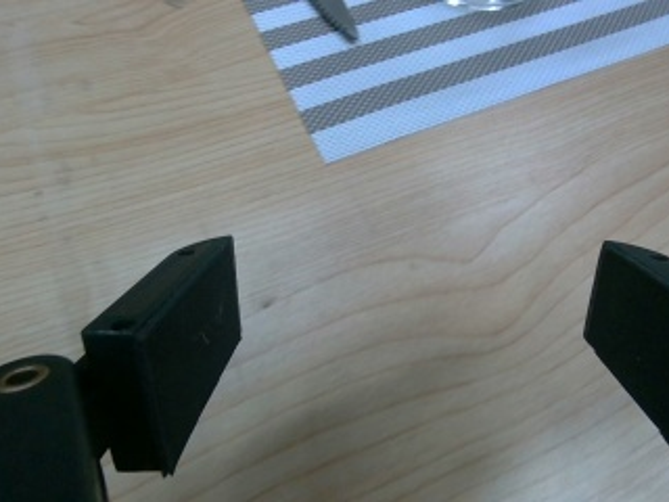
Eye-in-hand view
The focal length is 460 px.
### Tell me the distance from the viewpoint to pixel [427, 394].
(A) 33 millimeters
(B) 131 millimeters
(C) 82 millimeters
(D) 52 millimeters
B

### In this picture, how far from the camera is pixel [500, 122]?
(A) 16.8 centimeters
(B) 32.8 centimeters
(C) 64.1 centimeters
A

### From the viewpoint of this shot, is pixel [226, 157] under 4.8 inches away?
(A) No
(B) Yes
A

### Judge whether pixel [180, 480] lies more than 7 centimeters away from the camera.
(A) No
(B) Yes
B

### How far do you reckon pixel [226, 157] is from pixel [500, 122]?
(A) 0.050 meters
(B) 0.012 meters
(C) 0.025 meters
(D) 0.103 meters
D

